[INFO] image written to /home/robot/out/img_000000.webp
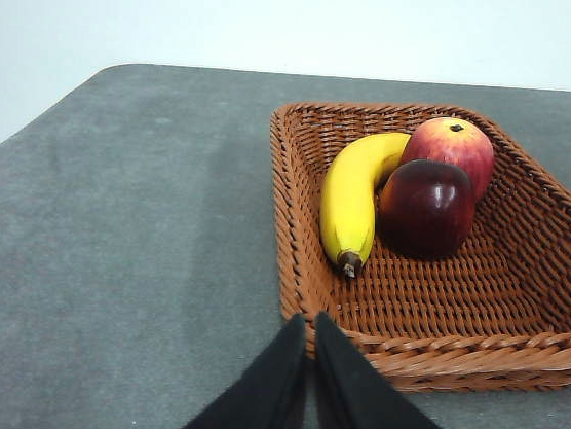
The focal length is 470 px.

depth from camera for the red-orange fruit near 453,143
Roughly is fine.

13 inches.

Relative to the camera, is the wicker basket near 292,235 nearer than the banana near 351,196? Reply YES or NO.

YES.

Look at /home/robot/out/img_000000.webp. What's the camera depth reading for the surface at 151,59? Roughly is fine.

28 inches.

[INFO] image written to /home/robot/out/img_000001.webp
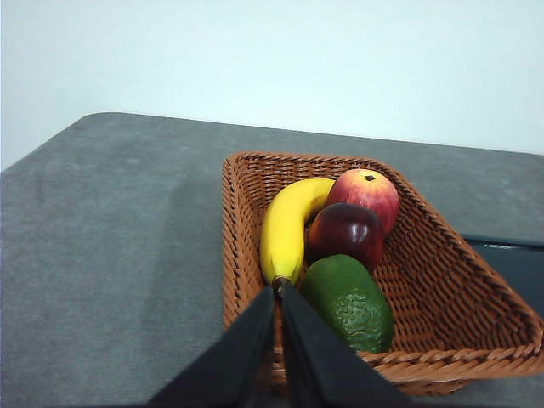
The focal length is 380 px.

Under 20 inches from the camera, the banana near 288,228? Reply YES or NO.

YES.

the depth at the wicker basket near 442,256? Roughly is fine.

13 inches.

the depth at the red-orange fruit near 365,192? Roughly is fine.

14 inches.

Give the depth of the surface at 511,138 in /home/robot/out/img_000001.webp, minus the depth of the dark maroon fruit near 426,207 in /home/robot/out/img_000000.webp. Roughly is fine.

19 inches.

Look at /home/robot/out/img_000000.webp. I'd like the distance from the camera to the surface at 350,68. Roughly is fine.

28 inches.

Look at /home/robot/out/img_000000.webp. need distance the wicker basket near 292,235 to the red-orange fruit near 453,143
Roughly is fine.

6 inches.

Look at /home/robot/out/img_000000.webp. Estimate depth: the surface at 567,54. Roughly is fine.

27 inches.

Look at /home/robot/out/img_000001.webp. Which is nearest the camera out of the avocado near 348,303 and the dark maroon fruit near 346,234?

The avocado.

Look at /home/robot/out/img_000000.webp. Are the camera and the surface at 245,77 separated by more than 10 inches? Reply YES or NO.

YES.

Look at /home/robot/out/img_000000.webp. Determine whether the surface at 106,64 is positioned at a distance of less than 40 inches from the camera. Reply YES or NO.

YES.

